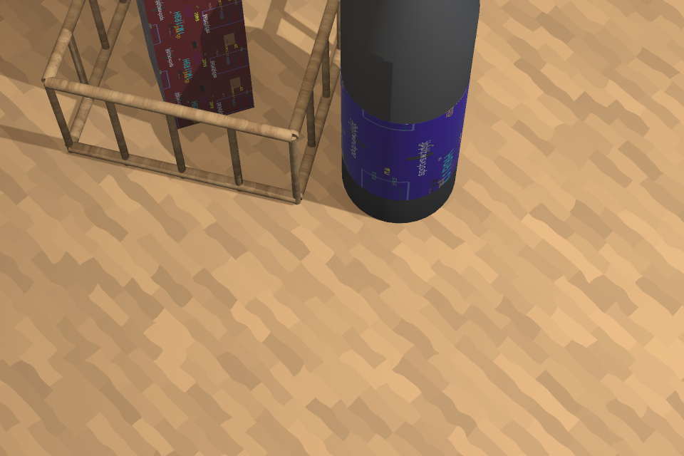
Question: what is distance of the spot at pixel 311,422 to the camera
Report lengths in cm. A rough figure will do. Tell me briefly.
Answer: Roughly 106cm.

Question: Report the depth value at the spot at pixel 628,298. Report lengths in cm. A rough figure will do. Tell me briefly.
Answer: Roughly 109cm from the viewpoint.

Question: distance camera the spot at pixel 92,273
Report lengths in cm. A rough figure will do. Tell me briefly.
Answer: 110cm.

Question: Depth estimate for the spot at pixel 0,306, please. Report lengths in cm. A rough figure will do. Tell me briefly.
Answer: Looks like 109cm.

Question: I'm trying to figure out if the spot at pixel 424,68 or the spot at pixel 154,169 is closer to the camera. Which? Answer in a sentence.
Answer: That would be the spot at pixel 424,68.

Question: Find the distance between the spot at pixel 326,45 and the camera. Report lengths in cm. A rough figure will do. Answer in a sentence.
Answer: The depth is 109cm.

Question: Find the distance between the spot at pixel 92,273 and the spot at pixel 424,68. Report lengths in cm. A rough figure will do. Tell me briefly.
Answer: Best guess: 33cm.

